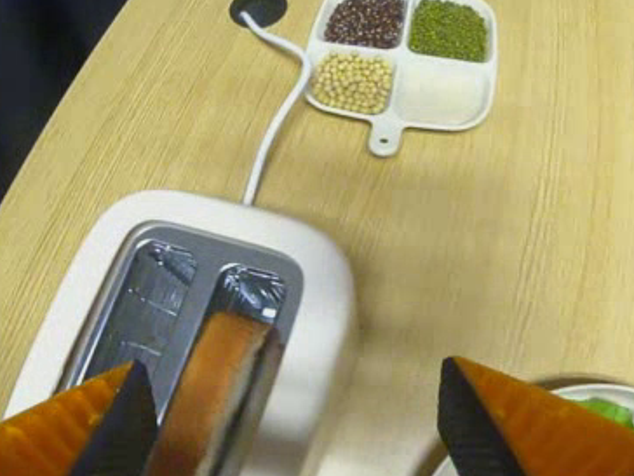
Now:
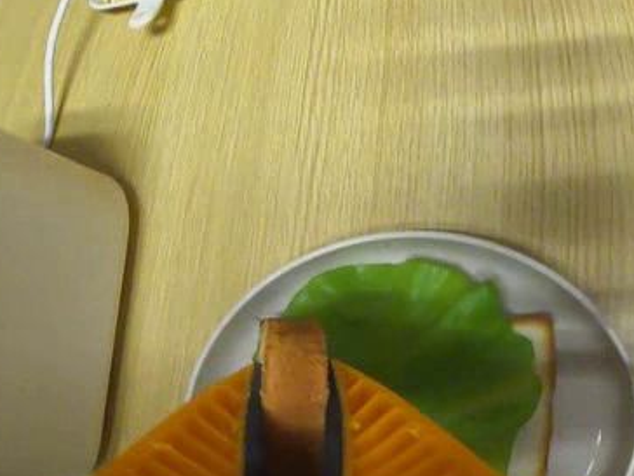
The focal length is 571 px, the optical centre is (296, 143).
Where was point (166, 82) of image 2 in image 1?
[390, 212]
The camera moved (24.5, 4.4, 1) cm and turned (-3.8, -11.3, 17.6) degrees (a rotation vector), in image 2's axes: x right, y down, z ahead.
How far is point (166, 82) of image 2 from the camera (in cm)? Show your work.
In image 1: (390, 212)
Lens distortion: too large to triangulate
Depth by eye ~ 38.0 cm
